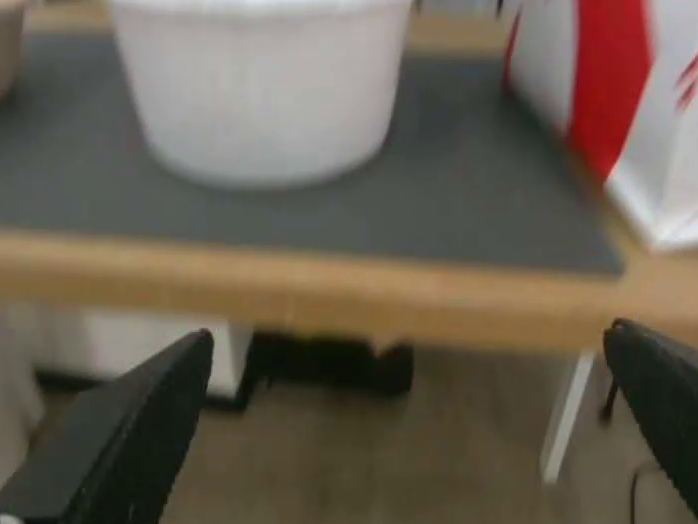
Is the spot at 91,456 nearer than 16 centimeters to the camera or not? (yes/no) yes
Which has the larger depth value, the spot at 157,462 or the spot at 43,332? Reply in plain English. The spot at 43,332, by depth.
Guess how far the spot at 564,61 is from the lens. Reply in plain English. I'd estimate 33.7 centimeters.
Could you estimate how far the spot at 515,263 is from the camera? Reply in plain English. Roughly 27.9 centimeters from the viewpoint.
